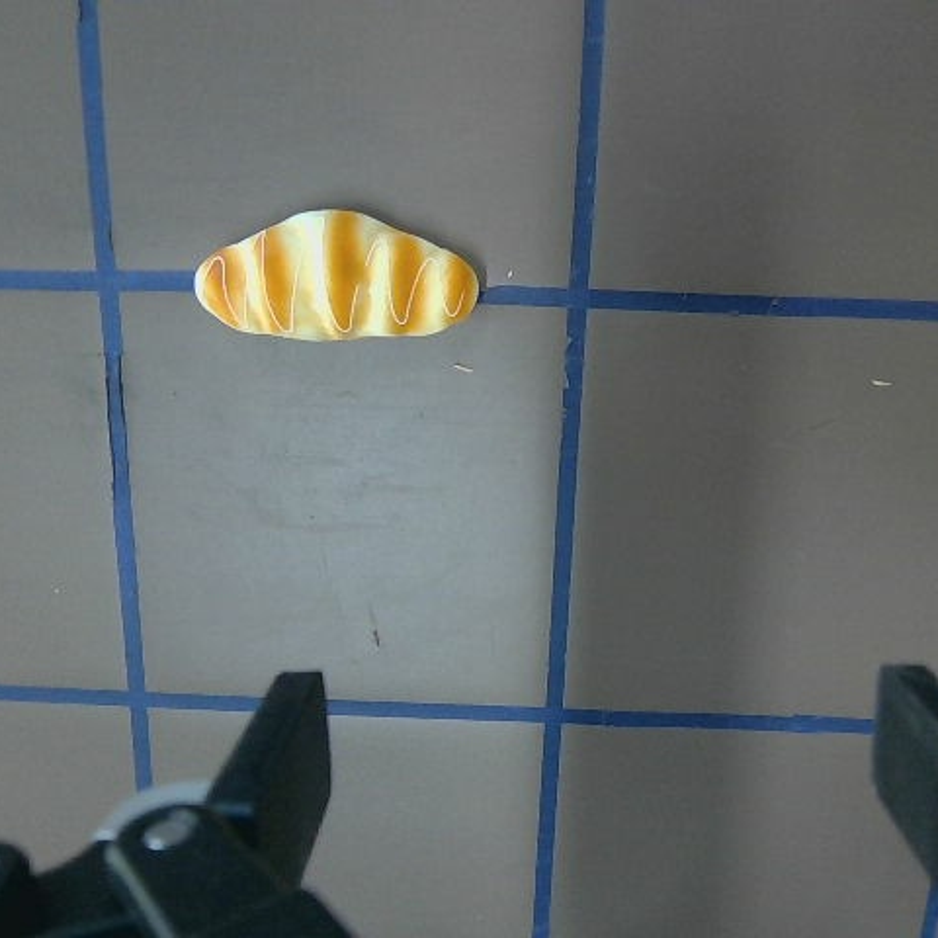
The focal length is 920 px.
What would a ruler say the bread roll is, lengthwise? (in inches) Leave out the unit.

5.3

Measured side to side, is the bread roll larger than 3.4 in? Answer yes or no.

No.

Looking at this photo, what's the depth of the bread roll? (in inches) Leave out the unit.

16.8

